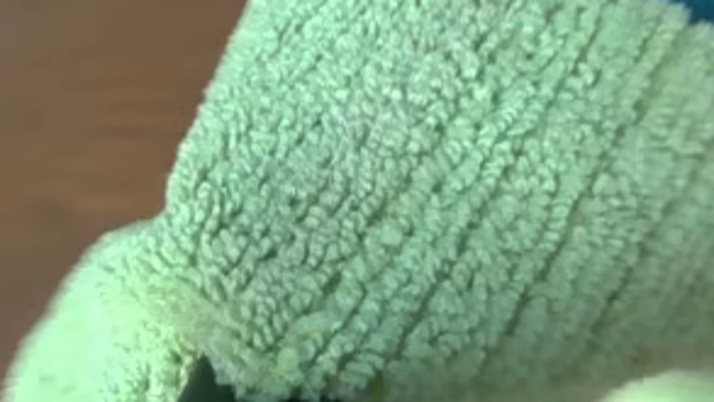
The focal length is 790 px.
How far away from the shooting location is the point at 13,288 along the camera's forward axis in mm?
398

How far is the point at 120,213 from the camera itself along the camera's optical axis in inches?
15.60

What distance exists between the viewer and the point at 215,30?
16.20 inches

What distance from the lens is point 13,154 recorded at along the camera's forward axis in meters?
0.42

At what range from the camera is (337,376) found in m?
0.08

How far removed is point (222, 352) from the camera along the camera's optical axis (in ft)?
0.27

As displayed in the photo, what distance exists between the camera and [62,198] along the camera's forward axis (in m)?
0.41

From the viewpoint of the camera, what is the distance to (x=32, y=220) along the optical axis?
1.332 ft

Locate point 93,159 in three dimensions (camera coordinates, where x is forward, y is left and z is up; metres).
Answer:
(0.407, 0.140, 0.022)

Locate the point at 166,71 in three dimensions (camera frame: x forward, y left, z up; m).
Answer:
(0.412, 0.102, 0.069)

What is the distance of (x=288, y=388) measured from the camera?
0.263 ft
